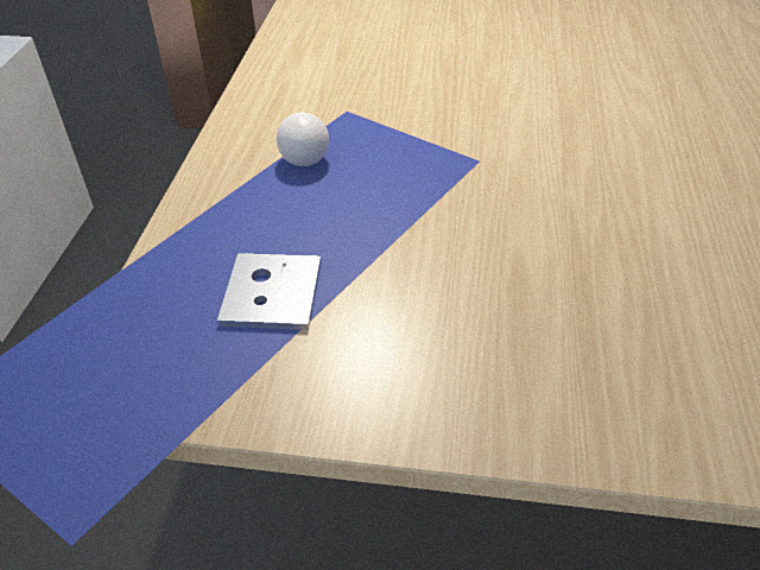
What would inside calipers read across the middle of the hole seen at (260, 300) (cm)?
around 1.4 cm
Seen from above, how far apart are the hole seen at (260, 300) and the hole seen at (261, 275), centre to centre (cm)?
around 3.8 cm
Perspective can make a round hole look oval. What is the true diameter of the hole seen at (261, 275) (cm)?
around 2.1 cm
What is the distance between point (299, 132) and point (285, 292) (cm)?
around 23.3 cm
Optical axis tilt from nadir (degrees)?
around 46 degrees
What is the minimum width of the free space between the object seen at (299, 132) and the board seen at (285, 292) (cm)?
around 15.9 cm
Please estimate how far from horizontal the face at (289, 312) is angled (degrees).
around 0 degrees
